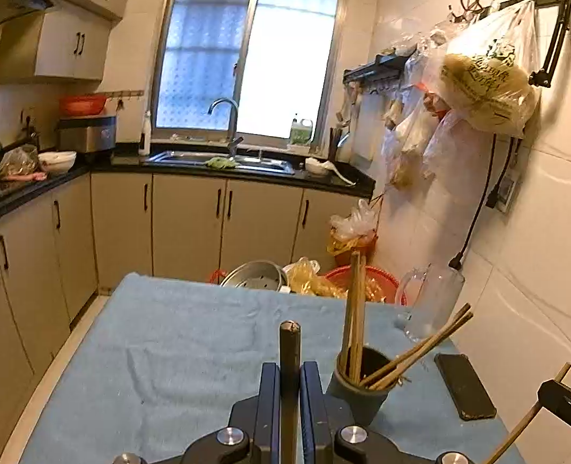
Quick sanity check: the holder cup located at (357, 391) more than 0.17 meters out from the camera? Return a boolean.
true
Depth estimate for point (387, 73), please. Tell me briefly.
It's about 1.38 meters away.
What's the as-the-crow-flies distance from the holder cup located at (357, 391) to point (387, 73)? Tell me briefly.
Estimated: 1.46 meters.
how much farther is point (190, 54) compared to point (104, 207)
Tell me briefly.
Looks like 0.40 meters.
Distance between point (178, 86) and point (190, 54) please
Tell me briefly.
0.24 meters
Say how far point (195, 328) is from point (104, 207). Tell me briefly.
About 1.30 meters apart.
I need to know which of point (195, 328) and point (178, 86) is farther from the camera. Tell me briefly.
Point (178, 86) is deeper.
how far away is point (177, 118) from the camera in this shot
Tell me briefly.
About 2.05 meters from the camera.
